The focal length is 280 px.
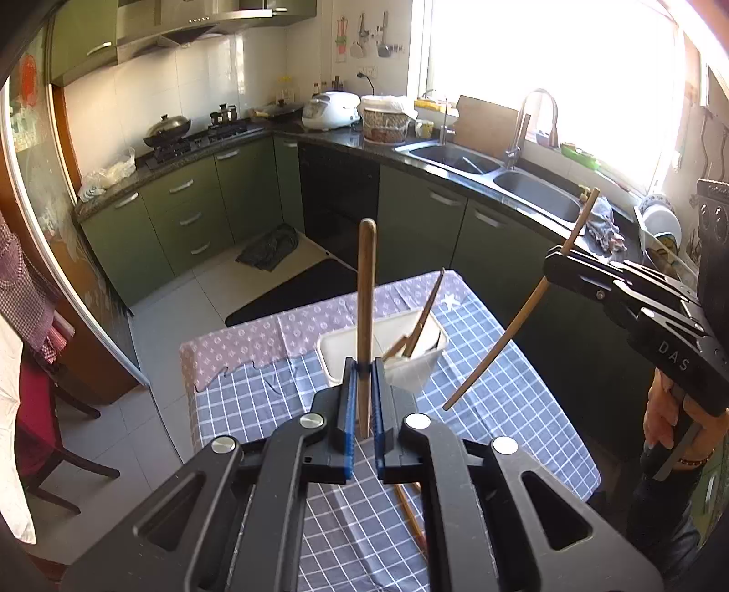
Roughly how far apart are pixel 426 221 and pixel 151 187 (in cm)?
141.5

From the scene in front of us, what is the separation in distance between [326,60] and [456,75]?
90.4 cm

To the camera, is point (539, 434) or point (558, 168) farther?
point (558, 168)

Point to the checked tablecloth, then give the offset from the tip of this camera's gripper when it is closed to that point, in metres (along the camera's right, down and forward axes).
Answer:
[501,409], offset (0.236, 0.153, 0.273)

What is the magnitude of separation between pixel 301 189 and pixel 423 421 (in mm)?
1693

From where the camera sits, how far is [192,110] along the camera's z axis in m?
1.365

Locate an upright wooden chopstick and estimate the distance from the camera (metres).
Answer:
(366, 291), 0.111 metres

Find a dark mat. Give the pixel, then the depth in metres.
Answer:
[296, 291], 1.603 metres

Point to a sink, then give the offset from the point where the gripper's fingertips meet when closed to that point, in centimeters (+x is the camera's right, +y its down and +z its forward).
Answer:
(533,191), offset (74.0, -49.5, 85.0)

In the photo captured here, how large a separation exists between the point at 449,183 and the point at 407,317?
71.4 centimetres

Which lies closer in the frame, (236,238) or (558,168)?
(558,168)

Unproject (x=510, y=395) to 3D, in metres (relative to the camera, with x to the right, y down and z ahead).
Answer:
(0.260, 0.170, 0.422)

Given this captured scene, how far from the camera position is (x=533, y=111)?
933mm

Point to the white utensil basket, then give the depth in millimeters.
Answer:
(337, 351), 321 millimeters

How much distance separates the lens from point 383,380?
10.3 cm

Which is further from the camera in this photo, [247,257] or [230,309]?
[247,257]

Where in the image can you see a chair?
(49, 428)

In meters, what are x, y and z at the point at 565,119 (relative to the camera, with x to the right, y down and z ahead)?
(0.956, -0.844, 0.848)

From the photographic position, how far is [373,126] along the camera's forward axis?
1075 mm

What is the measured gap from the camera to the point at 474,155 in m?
1.116

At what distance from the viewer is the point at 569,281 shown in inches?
5.07

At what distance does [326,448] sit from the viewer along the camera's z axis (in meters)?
0.074

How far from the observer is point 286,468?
0.197 ft
